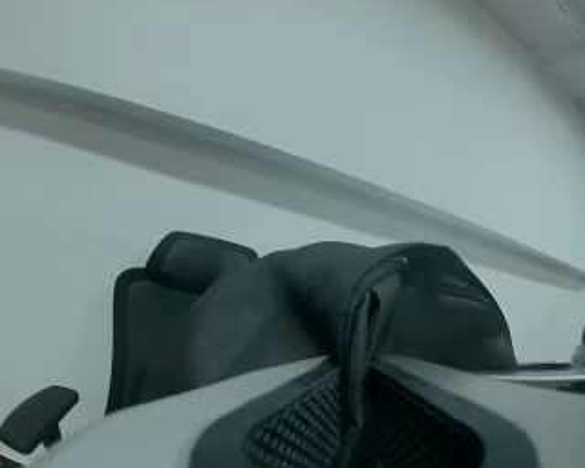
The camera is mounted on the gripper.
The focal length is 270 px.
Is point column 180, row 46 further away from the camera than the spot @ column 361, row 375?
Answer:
Yes
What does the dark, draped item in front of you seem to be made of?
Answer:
Some kind of fabric
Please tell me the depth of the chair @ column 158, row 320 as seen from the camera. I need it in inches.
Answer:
The chair @ column 158, row 320 is at a depth of 33.8 inches.
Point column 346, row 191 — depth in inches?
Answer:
Along the camera's viewing axis, point column 346, row 191 is 45.3 inches out.
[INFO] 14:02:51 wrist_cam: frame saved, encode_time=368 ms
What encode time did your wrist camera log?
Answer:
368 ms
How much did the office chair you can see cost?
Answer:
Can't tell from the photo
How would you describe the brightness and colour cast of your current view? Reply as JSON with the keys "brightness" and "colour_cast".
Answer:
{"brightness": "dim", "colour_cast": "blue-green"}
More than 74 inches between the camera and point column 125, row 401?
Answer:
No
